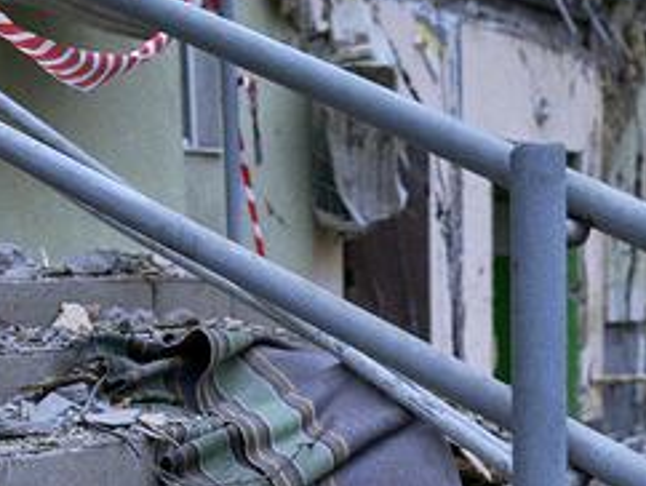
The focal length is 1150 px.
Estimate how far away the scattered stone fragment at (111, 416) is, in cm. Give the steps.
Edges: (83, 417), (139, 417)
Actual size ≈ 12.6 cm
Size in the image = 139 - 83 = 56 px
Depth = focal length × actual size / size in the image = 1150 × 12.6 / 56 = 258.8 cm
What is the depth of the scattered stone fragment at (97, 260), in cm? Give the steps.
Edges: (65, 262), (128, 262)
Actual size ≈ 20.1 cm
Size in the image = 128 - 65 = 63 px
Depth = focal length × actual size / size in the image = 1150 × 20.1 / 63 = 366.9 cm
